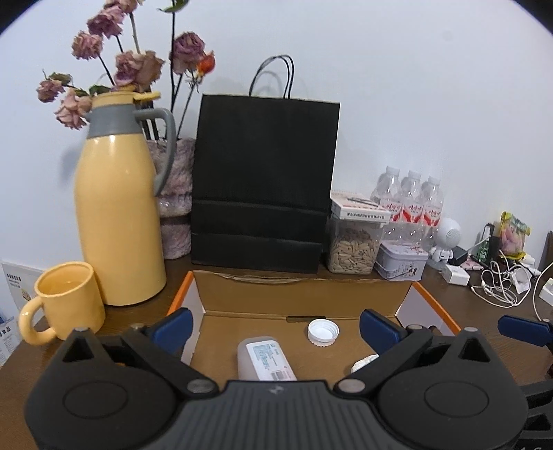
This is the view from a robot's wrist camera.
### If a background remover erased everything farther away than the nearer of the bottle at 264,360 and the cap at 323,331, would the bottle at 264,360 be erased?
No.

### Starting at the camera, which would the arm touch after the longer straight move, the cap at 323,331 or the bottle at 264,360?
The cap.

